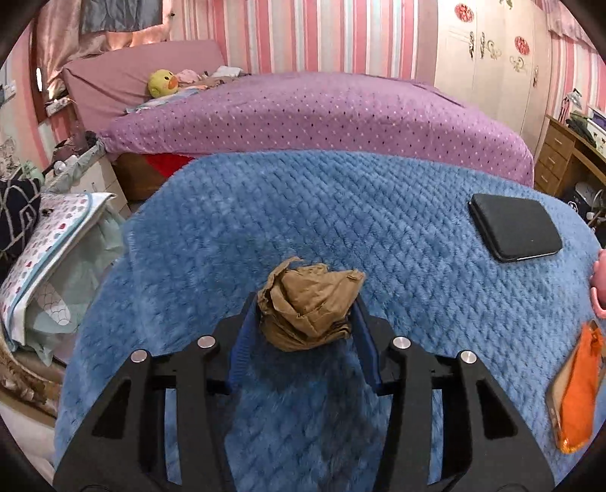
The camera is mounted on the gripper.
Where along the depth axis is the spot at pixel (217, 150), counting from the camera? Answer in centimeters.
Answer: 79.4 cm
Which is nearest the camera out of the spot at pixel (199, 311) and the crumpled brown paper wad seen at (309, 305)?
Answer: the crumpled brown paper wad seen at (309, 305)
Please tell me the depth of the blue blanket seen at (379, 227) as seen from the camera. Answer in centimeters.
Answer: 18.0 cm
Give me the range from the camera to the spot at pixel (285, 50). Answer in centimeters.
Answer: 192.1 cm
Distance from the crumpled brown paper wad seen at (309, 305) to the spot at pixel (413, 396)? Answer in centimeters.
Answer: 5.8 cm
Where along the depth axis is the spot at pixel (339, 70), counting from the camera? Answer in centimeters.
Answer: 202.9 cm
